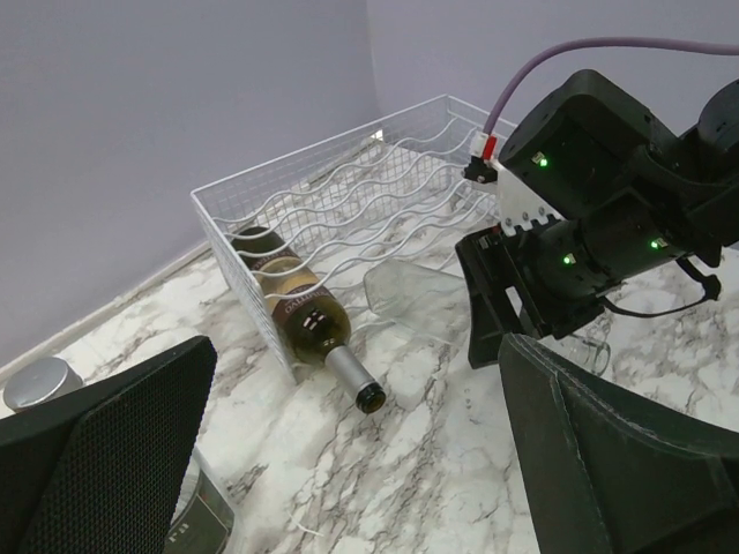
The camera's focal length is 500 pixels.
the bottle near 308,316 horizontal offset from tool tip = Left 2.5 inches.
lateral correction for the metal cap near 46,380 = Left.
